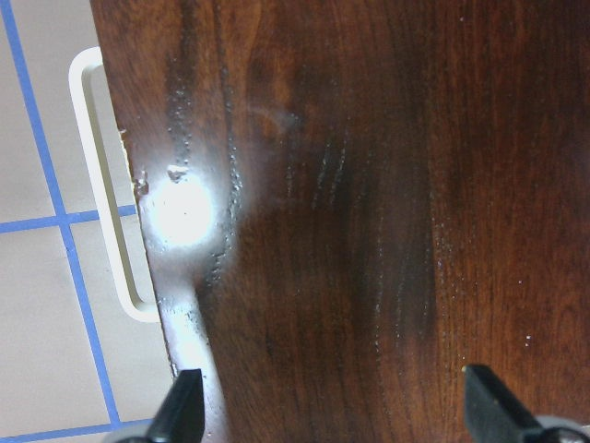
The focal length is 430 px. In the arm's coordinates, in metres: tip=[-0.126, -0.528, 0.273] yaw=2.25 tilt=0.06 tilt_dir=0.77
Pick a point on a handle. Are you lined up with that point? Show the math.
Handle: pixel (88, 59)
Going straight down, the gripper lands at: (321, 309)
Gap right in the picture ≈ -0.127 m
Gap up in the picture ≈ 0.136 m
Picture right, in the arm's axes = (cos(yaw), sin(yaw)) = (cos(2.25), sin(2.25)) = (-0.628, 0.778)
Picture up, in the arm's axes = (-sin(yaw), cos(yaw)) = (-0.778, -0.628)
Move = gap right × picture right + gap up × picture up = -0.127 × (-0.628, 0.778) + 0.136 × (-0.778, -0.628) = (-0.026, -0.184) m
New position = tip + move = (-0.126, -0.528) + (-0.026, -0.184) = (-0.152, -0.712) m
Distance to move = √((-0.026)² + (-0.184)²) = 0.186 m
Lined up (within 0.02 m)? 0.186 ≥ 0.02, so no
